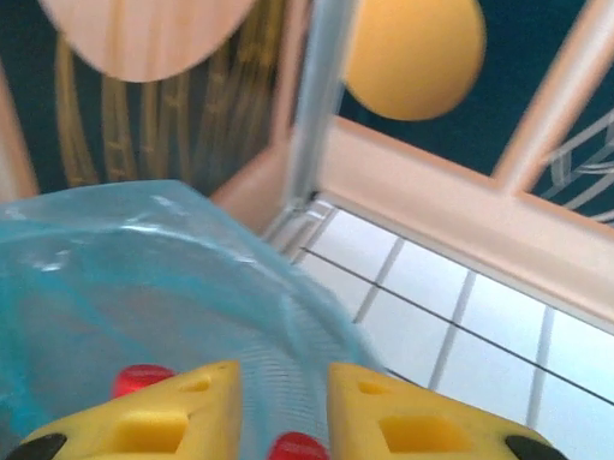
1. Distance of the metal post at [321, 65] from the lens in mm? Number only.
578
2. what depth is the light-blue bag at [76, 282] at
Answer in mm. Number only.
229
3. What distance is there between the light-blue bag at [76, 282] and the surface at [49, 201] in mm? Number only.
42
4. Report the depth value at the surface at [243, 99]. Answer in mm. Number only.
471
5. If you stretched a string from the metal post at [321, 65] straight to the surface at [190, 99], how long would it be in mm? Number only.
240
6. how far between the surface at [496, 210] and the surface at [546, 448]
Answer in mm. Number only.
599
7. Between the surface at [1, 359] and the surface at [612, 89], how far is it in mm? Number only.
558
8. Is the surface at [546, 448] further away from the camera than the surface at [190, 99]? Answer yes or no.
No
